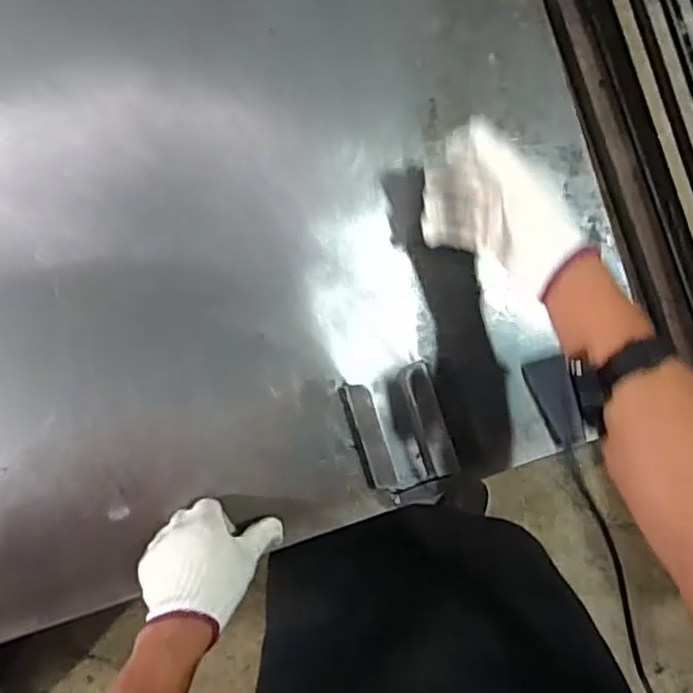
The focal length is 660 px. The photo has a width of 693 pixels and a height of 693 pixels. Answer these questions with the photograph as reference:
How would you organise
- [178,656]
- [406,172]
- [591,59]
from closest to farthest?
[178,656]
[406,172]
[591,59]

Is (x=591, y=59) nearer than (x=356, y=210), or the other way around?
(x=356, y=210)

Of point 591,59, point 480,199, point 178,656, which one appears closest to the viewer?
point 178,656

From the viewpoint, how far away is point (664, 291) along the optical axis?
1.398 meters

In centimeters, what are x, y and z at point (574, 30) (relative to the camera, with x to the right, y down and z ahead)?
(48.0, -66.5, 137.0)

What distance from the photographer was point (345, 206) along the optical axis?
679 mm

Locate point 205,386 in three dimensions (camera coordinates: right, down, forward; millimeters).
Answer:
(-147, 42, 700)

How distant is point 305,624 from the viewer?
722mm

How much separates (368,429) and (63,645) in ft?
3.735

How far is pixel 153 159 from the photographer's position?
26.76 inches

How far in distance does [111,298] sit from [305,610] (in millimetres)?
398

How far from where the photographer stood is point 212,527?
628mm

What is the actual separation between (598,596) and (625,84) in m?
1.105

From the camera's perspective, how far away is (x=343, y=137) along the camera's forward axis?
676 mm

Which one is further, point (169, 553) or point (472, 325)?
point (472, 325)

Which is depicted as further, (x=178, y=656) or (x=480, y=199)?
(x=480, y=199)

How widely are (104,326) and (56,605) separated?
29.9cm

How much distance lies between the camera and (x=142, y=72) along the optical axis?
0.693 meters

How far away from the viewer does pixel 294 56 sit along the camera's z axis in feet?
2.210

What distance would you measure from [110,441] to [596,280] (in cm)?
49.5

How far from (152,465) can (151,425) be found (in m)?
0.042

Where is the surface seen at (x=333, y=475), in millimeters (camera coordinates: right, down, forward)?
(-13, 136, 693)

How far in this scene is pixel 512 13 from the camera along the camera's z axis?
0.667 metres
